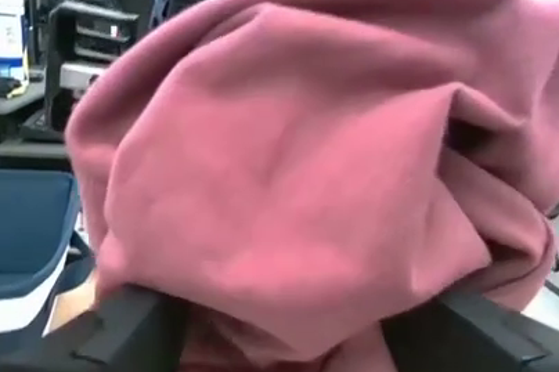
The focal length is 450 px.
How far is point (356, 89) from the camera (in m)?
0.077
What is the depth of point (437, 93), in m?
0.073
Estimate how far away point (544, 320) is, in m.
2.113
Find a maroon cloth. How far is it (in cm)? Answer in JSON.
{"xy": [273, 309], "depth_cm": 7.4}
